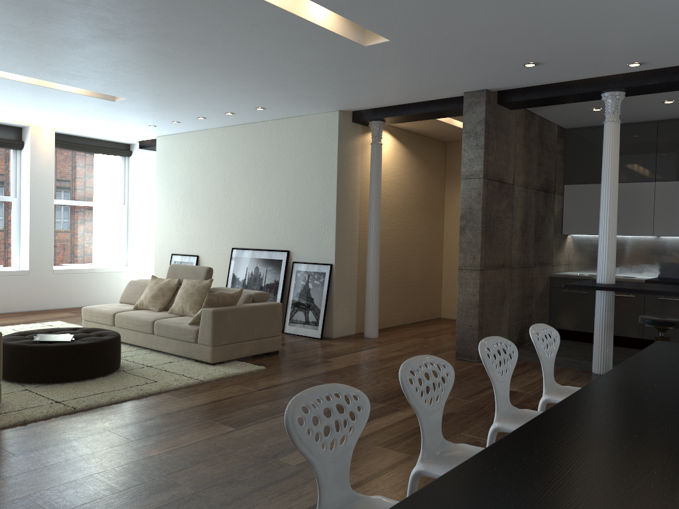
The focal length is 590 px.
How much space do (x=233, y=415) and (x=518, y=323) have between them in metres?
4.31

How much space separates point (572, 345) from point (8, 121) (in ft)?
29.4

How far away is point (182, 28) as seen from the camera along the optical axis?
4.73 m

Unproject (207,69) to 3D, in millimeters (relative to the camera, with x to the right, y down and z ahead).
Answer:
(-1327, -1862, 5929)

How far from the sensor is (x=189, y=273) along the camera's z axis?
7.24 m

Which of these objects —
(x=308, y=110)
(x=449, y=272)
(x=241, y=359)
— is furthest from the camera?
(x=449, y=272)

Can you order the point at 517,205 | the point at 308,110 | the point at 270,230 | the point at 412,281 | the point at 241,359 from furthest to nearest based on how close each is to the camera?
the point at 412,281 > the point at 270,230 > the point at 308,110 > the point at 517,205 > the point at 241,359

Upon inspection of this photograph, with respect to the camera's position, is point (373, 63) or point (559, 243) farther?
point (559, 243)

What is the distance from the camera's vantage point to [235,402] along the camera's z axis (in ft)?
15.5

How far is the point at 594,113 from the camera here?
24.4 ft

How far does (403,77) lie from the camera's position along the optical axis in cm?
603

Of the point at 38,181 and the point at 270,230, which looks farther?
the point at 38,181

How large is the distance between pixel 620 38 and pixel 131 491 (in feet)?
15.6

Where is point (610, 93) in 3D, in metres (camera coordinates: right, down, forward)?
(2.75, -1.63, 5.98)

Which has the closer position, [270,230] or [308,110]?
[308,110]

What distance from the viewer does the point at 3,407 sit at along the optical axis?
4344 millimetres

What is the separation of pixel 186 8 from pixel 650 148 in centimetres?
632

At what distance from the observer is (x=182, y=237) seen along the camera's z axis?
31.9ft

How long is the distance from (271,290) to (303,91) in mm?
2891

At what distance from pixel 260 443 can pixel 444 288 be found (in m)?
6.64

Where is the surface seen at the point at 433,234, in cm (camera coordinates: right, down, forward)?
(157, -34, 975)

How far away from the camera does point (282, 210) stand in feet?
27.3

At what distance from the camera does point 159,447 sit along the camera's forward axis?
3684mm
